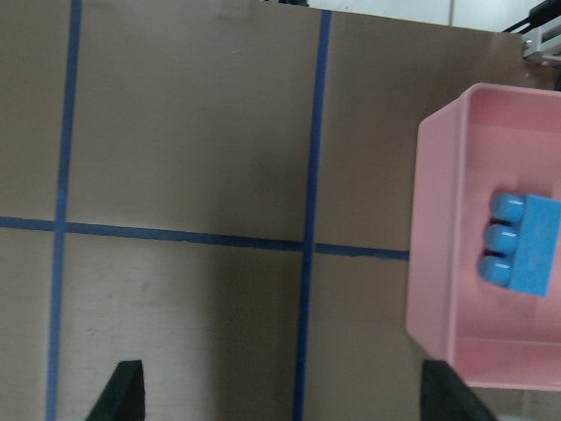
Q1. From where this photo was taken, how far away is the blue block?
A1. Around 0.429m

Q2. Lateral shift needed to align the end effector with the blue block?
A2. Right: 0.246m

